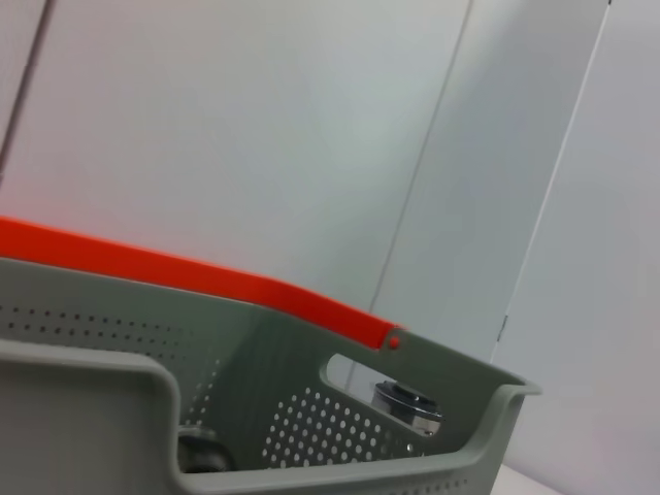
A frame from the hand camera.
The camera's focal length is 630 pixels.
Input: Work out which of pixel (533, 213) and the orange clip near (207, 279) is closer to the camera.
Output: the orange clip near (207, 279)
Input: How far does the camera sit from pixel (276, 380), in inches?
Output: approx. 20.2 inches
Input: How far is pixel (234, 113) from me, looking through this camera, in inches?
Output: approx. 19.4 inches
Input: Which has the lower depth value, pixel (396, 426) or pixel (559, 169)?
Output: pixel (396, 426)
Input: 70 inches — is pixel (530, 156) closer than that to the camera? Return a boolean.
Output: true
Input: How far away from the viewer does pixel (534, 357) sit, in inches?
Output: approx. 37.4 inches
